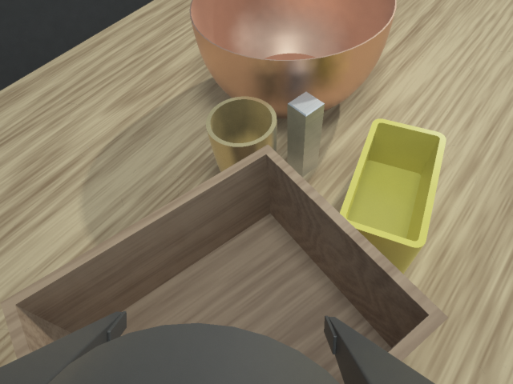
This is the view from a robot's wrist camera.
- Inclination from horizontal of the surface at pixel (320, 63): 89 deg
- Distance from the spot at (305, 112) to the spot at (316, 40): 192 millimetres
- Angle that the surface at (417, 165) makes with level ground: 90 deg
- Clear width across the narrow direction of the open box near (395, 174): 46 millimetres
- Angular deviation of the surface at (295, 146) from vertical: 0 deg
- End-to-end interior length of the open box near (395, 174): 96 millimetres
